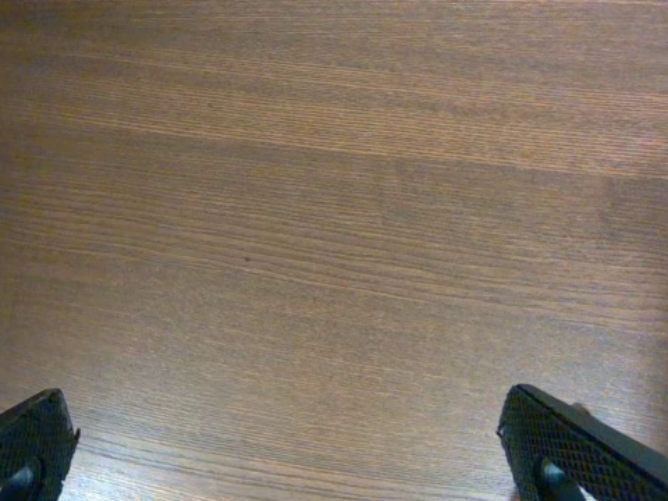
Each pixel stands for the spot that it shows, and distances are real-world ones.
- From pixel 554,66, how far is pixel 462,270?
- about 16.4cm
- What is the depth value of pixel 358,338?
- about 34.2cm
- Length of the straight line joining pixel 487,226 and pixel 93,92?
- about 34.1cm
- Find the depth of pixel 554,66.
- about 34.4cm
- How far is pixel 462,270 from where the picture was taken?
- about 34.0cm
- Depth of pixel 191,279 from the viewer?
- about 35.5cm
